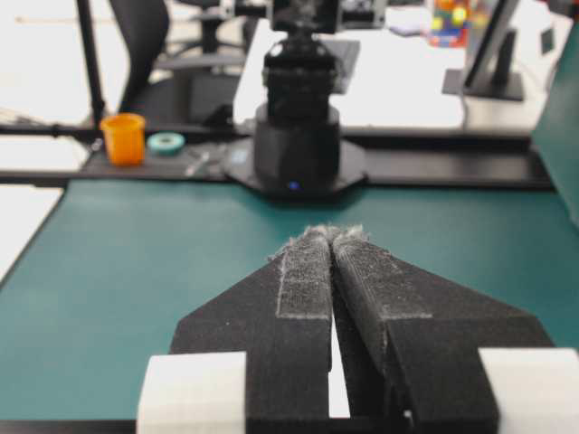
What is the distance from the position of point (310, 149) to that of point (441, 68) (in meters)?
0.724

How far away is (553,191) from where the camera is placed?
2.766 feet

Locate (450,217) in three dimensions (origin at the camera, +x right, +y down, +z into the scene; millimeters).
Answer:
(215, -11, 765)

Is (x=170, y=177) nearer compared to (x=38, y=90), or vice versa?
(x=170, y=177)

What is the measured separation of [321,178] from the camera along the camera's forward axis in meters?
0.782

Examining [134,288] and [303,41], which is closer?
[134,288]

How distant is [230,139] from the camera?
3.008 feet

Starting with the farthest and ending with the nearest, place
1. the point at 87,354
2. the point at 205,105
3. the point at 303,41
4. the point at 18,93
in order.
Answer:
the point at 18,93 > the point at 205,105 > the point at 303,41 > the point at 87,354

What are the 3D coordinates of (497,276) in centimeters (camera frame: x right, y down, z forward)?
(23.6, 5.7, 65.7)

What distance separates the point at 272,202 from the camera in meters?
0.779

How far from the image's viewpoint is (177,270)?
0.638 metres

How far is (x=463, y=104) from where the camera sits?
113.1 cm

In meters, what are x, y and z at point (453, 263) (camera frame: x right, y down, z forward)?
(0.192, 0.044, 0.675)

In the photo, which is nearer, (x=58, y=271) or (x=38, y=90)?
(x=58, y=271)

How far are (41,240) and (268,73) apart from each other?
1.074 feet

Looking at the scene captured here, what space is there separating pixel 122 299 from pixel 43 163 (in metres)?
0.340

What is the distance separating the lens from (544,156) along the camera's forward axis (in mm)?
849

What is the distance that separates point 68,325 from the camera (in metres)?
0.556

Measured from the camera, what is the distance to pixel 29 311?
0.570 m

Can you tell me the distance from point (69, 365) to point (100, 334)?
1.73 inches

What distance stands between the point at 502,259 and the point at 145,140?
552mm

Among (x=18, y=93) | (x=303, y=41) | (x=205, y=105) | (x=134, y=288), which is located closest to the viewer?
(x=134, y=288)

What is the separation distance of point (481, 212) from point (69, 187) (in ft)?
1.809
